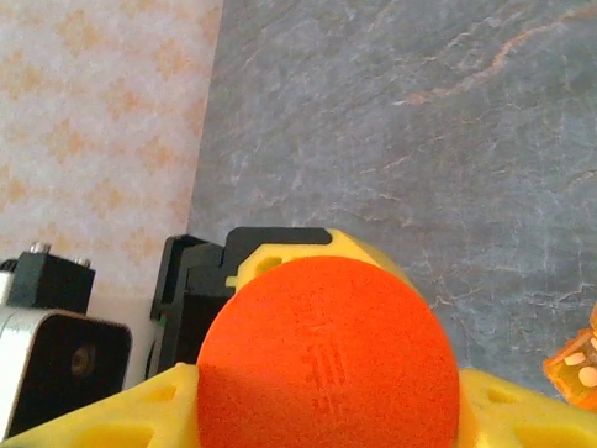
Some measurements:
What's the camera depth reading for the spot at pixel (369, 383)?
It's about 83 mm away.
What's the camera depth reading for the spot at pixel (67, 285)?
It's about 146 mm away.
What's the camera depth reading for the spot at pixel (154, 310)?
It's about 187 mm away.
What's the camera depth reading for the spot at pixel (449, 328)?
It's about 350 mm away.
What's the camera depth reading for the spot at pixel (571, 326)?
It's about 281 mm away.
